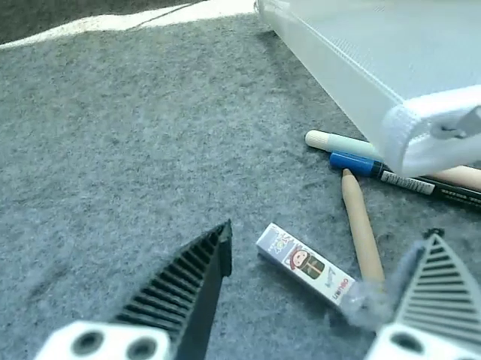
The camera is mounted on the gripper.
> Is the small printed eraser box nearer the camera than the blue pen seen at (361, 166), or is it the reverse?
It's the small printed eraser box.
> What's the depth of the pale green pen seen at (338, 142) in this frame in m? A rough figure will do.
Approximately 0.22 m.
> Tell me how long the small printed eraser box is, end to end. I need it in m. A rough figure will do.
around 0.05 m
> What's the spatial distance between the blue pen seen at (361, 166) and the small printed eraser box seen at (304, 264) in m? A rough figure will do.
The distance is about 0.07 m.
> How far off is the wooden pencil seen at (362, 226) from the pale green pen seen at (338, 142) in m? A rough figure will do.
Roughly 0.06 m.
